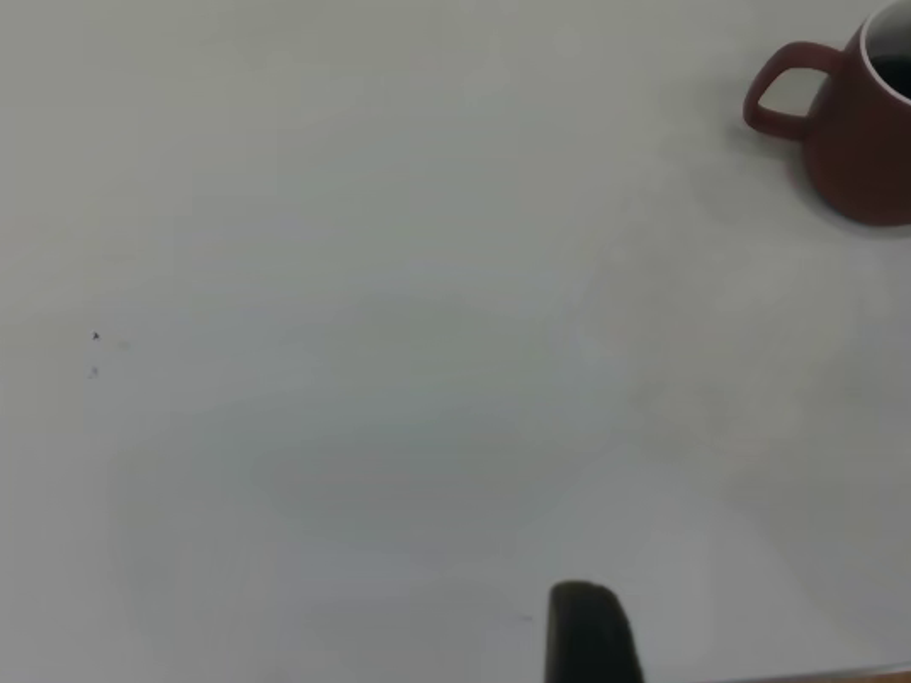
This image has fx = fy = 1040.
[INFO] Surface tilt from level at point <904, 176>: 90°
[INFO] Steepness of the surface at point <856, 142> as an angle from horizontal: 90°
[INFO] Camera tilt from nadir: 30°
